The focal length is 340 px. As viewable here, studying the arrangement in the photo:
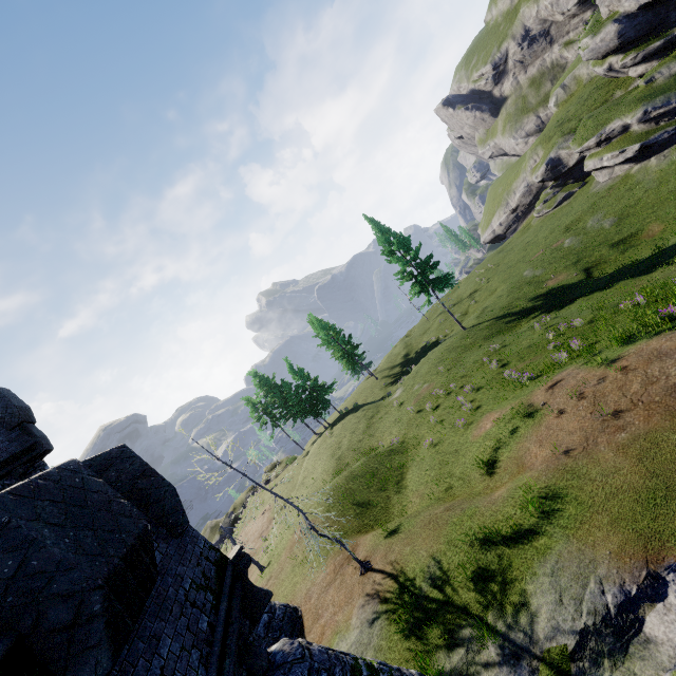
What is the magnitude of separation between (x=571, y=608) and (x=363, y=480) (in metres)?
14.3

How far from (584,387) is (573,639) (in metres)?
8.55

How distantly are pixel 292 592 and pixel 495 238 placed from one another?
61.3 metres

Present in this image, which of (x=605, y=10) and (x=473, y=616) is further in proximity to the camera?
(x=605, y=10)

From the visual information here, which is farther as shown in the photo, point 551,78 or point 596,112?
point 551,78

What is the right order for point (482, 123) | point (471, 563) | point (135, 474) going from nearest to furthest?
point (135, 474)
point (471, 563)
point (482, 123)

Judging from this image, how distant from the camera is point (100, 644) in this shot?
3066 mm

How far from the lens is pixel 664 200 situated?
28.7 meters

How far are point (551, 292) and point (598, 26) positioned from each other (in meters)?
30.1

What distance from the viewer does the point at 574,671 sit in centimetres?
708

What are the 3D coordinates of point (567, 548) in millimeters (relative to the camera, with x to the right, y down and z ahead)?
(6112, 5606, 8992)

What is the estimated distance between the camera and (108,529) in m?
3.71

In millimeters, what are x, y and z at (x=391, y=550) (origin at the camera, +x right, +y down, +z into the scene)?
(2143, 8550, 13578)

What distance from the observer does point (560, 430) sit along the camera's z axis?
12.6 metres

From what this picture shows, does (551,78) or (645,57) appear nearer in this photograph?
(645,57)

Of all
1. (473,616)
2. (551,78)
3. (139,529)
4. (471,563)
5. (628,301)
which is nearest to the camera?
(139,529)

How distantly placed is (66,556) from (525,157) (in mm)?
65277

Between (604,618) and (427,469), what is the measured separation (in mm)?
10742

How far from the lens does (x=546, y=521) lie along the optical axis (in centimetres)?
998

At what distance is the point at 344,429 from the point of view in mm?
35281

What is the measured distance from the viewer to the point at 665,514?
322 inches

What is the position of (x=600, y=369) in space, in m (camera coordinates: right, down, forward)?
(10.31, 1.22, 13.27)

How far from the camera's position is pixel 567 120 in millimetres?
43688
